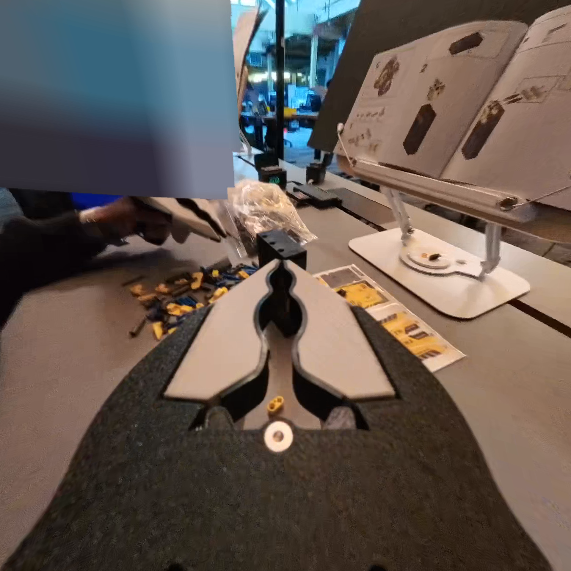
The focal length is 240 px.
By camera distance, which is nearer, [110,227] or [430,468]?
[430,468]

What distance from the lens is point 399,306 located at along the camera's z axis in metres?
0.306

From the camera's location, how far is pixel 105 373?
0.232 m

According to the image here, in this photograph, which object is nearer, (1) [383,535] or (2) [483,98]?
(1) [383,535]

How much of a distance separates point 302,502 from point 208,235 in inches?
12.38

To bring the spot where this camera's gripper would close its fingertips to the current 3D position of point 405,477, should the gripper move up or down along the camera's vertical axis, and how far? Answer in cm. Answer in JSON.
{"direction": "down", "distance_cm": 5.1}

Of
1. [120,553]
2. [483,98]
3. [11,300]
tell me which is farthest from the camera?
[11,300]

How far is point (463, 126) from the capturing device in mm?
230

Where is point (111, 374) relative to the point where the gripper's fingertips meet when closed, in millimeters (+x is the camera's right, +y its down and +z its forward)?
(-168, 100, 78)

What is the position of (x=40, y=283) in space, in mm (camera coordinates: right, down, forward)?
(-354, -3, 347)

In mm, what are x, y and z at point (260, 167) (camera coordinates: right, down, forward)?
(-70, -338, 688)

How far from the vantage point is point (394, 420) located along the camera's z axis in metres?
0.059

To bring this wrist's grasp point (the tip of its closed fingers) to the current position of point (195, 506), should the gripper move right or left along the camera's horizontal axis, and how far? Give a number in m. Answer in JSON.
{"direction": "left", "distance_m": 0.016}

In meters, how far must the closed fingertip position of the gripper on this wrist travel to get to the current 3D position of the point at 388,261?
0.285

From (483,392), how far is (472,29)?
1.095 ft

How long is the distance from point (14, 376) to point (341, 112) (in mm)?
522

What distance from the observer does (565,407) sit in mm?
204

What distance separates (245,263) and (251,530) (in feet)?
1.180

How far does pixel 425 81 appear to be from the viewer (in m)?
0.259

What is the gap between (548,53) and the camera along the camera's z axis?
0.185 metres

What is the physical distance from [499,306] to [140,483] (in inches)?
15.62

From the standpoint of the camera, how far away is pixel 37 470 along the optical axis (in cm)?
17.1

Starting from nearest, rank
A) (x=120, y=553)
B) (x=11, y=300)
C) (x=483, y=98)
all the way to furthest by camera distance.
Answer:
(x=120, y=553), (x=483, y=98), (x=11, y=300)

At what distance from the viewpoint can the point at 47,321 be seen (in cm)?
28.7

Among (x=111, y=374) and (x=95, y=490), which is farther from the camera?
(x=111, y=374)

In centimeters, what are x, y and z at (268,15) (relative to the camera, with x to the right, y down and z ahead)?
(-31.3, -511.3, 454.4)

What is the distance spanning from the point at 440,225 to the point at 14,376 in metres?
0.677
